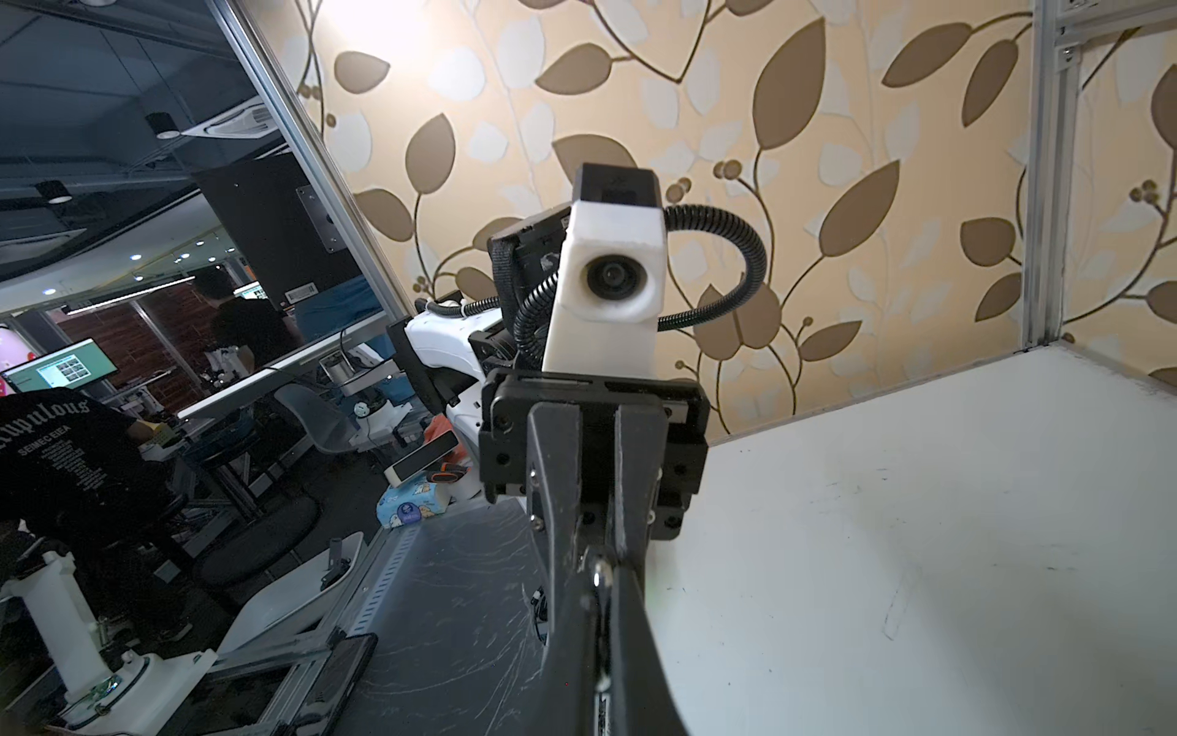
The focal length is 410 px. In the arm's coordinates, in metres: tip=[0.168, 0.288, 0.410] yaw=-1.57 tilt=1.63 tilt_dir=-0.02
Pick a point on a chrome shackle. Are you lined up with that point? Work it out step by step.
Chrome shackle: pixel (598, 581)
Spot straight below the gripper: below the picture
Error right in the picture ≈ 0.001 m
Error up in the picture ≈ -0.001 m
Picture right, in the arm's axes = (cos(yaw), sin(yaw)) = (cos(-1.57), sin(-1.57)) = (0.001, -1.000)
Picture up, in the arm's axes = (-sin(yaw), cos(yaw)) = (1.000, 0.001)
Move = error right × picture right + error up × picture up = 0.001 × (0.001, -1.000) + (-0.001) × (1.000, 0.001) = (-0.001, -0.001) m
Goal = tip + move = (0.168, 0.288) + (-0.001, -0.001) = (0.167, 0.287) m
Distance to move = √((-0.001)² + (-0.001)²) = 0.001 m
Lined up (within 0.02 m)? 0.001 < 0.02, so yes
